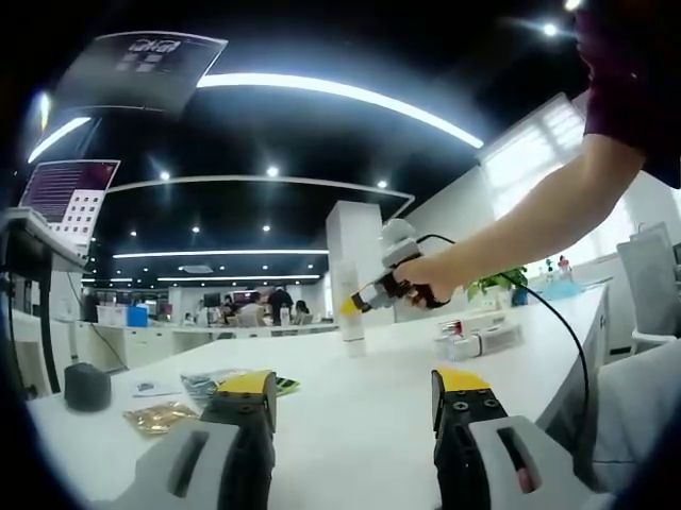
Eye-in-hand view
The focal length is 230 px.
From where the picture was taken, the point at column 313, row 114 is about 1.89 metres away.
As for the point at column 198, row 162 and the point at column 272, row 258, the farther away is the point at column 272, row 258.
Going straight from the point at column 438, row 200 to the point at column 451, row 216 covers 0.42 metres.
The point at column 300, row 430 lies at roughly 0.12 metres from the camera.
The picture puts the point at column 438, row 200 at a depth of 3.27 metres.
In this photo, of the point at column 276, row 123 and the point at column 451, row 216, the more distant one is the point at column 451, row 216.
